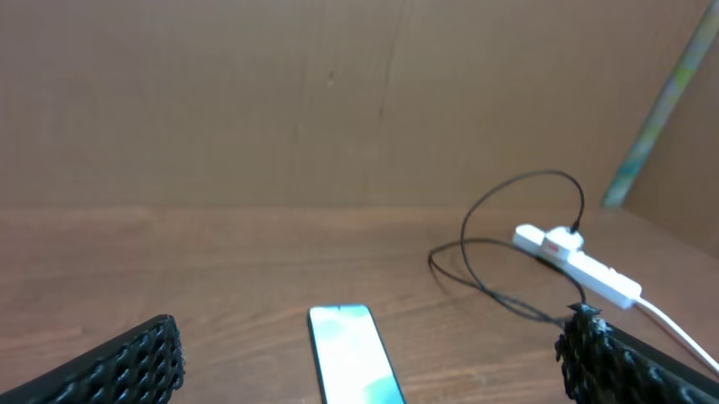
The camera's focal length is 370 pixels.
Is the point at (693, 335) at less than 30 centimetres from the camera?

No

Distance of the point at (342, 184) from the lens?

I'd say 68.9 centimetres.

Which one is deeper in the image, the point at (308, 364) or the point at (95, 64)?

The point at (95, 64) lies farther out.

Length of the straight line joining the point at (342, 184) and the point at (298, 259)?

Roughly 20.2 centimetres.

Depth comparison between the point at (638, 381) and the point at (298, 259): which is farther?

It would be the point at (298, 259).

